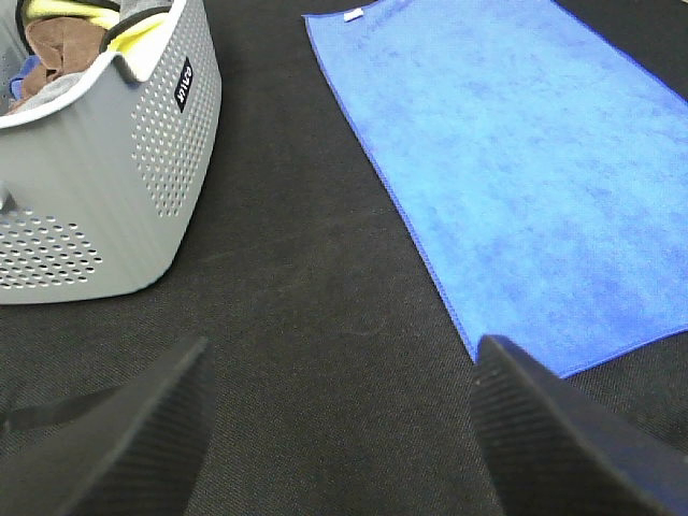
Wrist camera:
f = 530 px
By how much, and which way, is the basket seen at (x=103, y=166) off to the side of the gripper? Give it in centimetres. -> 15.2 cm left or so.
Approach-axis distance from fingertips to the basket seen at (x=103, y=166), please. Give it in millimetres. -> Around 242 mm forward.
